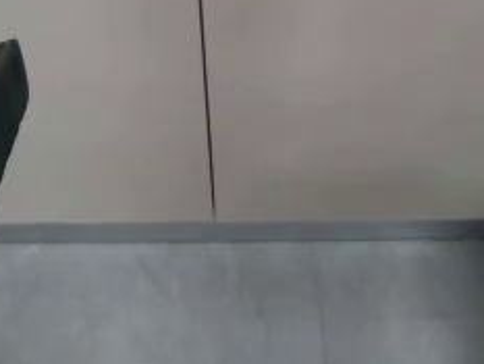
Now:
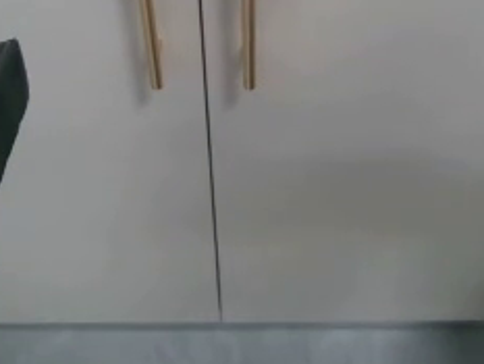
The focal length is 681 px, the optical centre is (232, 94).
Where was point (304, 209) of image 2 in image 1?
[314, 50]
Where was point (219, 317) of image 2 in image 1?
[212, 215]
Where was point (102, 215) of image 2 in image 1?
[67, 59]
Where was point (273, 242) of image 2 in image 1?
[276, 102]
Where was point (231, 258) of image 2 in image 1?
[226, 127]
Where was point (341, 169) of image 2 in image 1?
out of view
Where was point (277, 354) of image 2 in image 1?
[280, 268]
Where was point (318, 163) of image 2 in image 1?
out of view
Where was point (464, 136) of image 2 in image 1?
out of view
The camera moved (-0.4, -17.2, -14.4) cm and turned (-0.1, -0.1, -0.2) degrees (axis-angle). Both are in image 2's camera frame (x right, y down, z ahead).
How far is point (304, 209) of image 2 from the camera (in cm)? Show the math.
Match in image 1: (314, 50)
Lens distortion: small
With the camera's turn undone = (314, 50) rotated by (0.1, 0.1, 0.2) degrees = (315, 49)
Disparity in y = 49 - 209 = -160 px
Pixels from centre = 49 - 94 = -45 px
Depth = (focal length × move down - pixels from centre × move ahead) / disparity = (681 × (-17.2) - (-45) × (-14.4)) / (-160) = (-11713.2 - 648) / (-160) = -12361.2 / (-160) = 77.3 cm
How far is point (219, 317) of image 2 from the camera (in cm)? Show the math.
Match in image 1: (212, 215)
Lens distortion: small
With the camera's turn undone = (212, 215) rotated by (0.1, 0.1, 0.2) degrees = (213, 214)
Disparity in y = 214 - 317 = -103 px
Pixels from centre = 214 - 94 = 120 px
Depth = (focal length × move down - pixels from centre × move ahead) / disparity = (681 × (-17.2) - 120 × (-14.4)) / (-103) = (-11713.2 - (-1728)) / (-103) = -9985.2 / (-103) = 96.9 cm
